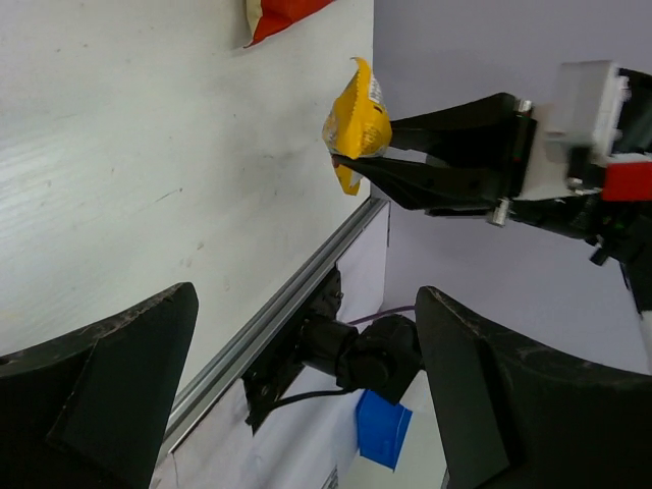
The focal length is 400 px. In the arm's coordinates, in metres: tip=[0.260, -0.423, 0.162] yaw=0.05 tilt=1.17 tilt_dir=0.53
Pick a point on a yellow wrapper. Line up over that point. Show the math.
Yellow wrapper: at (357, 131)
Going straight down, the gripper lands at: (65, 230)
Offset right in the picture ≈ 0.119 m
Offset up in the picture ≈ 0.040 m
Picture right, in the arm's axes = (cos(yaw), sin(yaw)) = (cos(0.05), sin(0.05)) = (0.999, 0.050)
Picture up, in the arm's axes = (-sin(yaw), cos(yaw)) = (-0.050, 0.999)
Move = offset right × picture right + offset up × picture up = 0.119 × (0.999, 0.050) + 0.040 × (-0.050, 0.999) = (0.117, 0.046) m
Target = tip + move = (0.260, -0.423) + (0.117, 0.046) = (0.377, -0.377) m
Distance to move = √(0.117² + 0.046²) = 0.126 m
Lined up before moving (within 0.02 m)? 0.126 ≥ 0.02, so no
